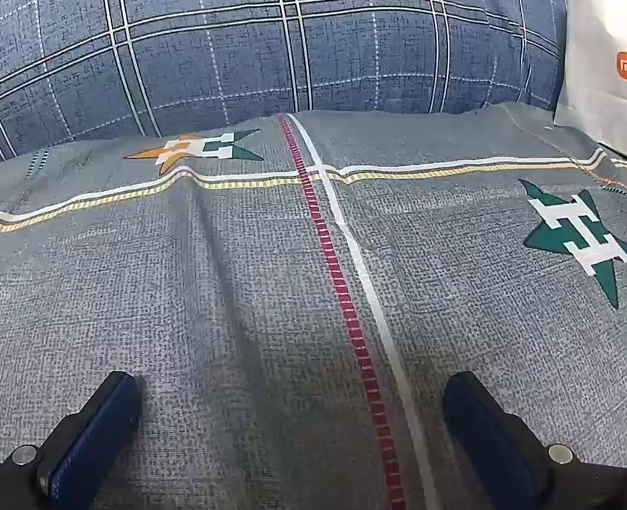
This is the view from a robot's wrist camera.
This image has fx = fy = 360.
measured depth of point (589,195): 208 millimetres
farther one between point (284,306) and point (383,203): Point (383,203)
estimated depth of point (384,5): 293 millimetres
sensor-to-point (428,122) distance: 296 millimetres
